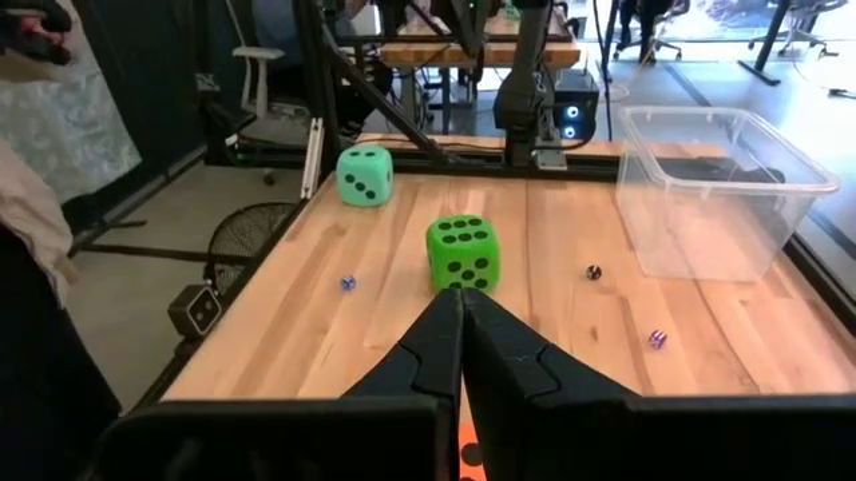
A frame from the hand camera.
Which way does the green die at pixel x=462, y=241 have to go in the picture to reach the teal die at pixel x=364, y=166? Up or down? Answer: Up
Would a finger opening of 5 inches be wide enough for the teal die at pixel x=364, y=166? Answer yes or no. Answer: Yes
